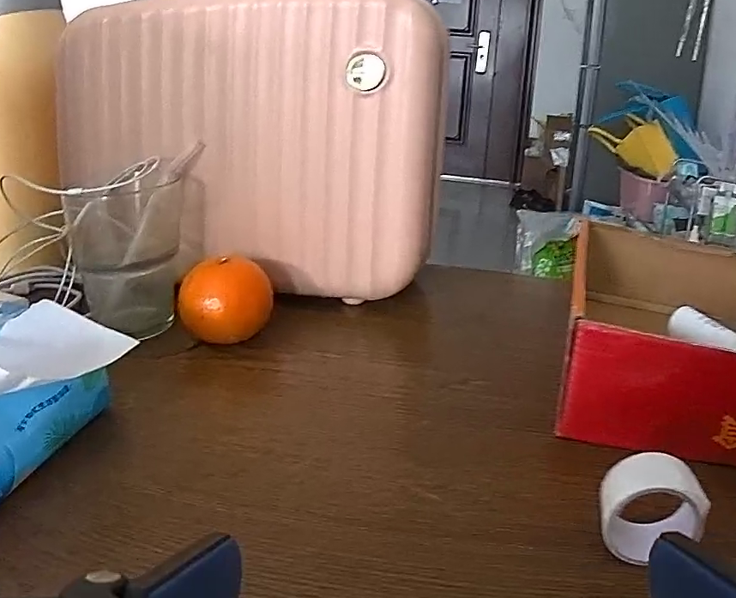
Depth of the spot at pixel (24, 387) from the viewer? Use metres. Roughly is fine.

0.26 m

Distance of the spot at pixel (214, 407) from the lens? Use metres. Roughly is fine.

0.36 m

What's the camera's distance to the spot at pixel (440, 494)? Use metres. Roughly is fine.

0.29 m

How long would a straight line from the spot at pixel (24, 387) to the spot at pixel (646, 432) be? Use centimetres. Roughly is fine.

31 cm

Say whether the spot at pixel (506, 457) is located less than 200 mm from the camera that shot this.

no

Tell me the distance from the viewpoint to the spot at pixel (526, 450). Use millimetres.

327 mm

